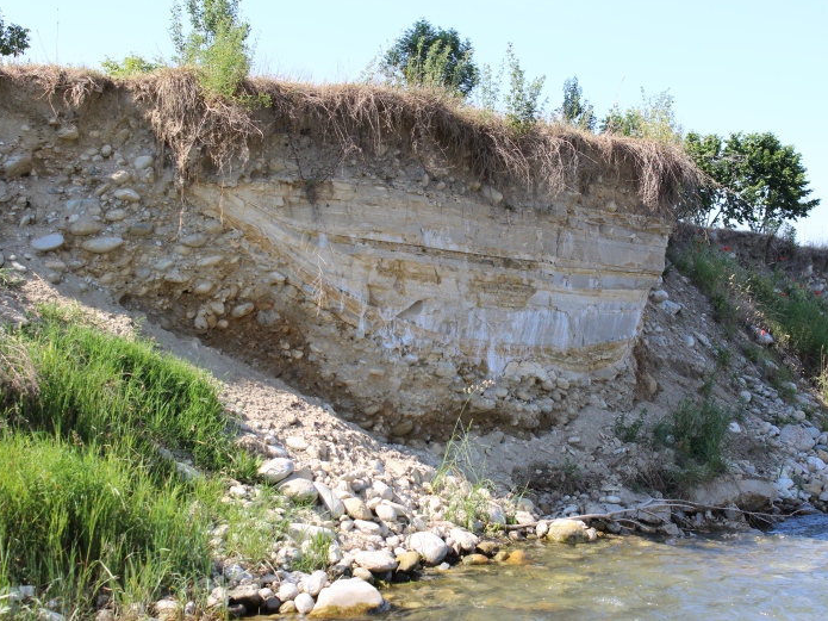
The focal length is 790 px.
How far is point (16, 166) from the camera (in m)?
6.613
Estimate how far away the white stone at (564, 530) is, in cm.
633.6
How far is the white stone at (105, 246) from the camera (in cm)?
652.7
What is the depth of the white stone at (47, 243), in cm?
644.7
